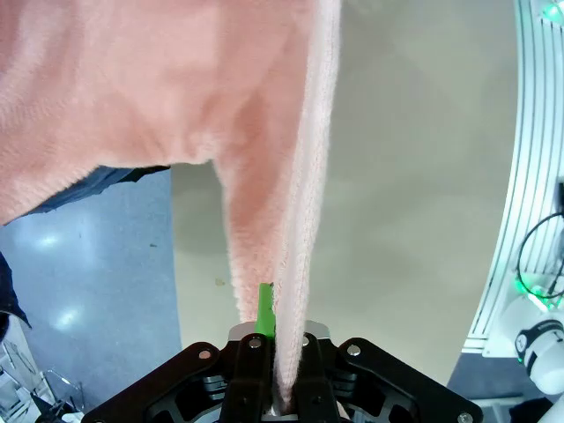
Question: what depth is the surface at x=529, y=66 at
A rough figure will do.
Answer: Approx. 0.48 m.

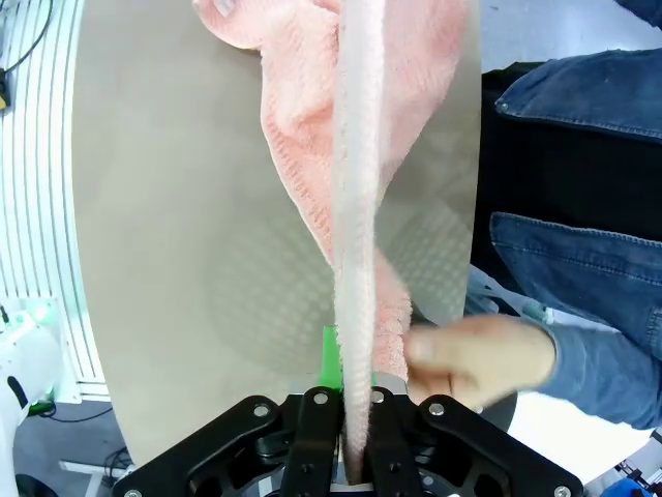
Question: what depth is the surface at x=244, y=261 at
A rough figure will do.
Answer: Approx. 0.50 m.

